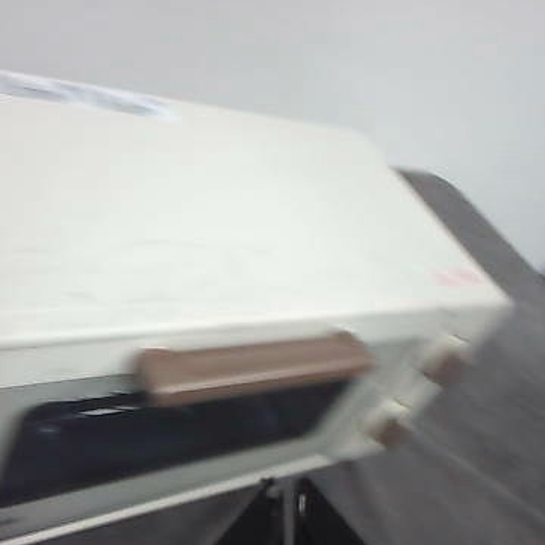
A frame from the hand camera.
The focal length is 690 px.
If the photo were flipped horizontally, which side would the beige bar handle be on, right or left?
Right
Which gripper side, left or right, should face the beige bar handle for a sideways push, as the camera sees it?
Left
